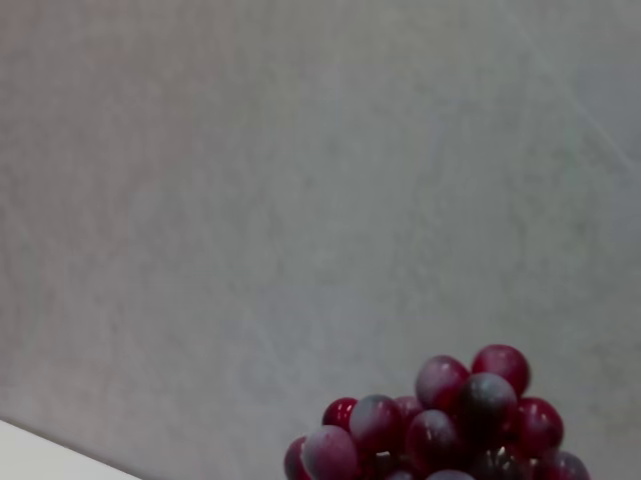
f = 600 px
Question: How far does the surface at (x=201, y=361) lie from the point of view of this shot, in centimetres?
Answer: 64.2 centimetres

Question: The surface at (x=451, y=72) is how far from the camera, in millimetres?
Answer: 523 millimetres

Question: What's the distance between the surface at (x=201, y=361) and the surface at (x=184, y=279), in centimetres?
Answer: 8.9 centimetres

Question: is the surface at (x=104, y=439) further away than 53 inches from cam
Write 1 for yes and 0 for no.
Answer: 0

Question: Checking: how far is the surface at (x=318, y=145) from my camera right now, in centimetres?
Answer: 57.6 centimetres

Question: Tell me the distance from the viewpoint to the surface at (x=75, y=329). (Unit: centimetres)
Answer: 72.2 centimetres

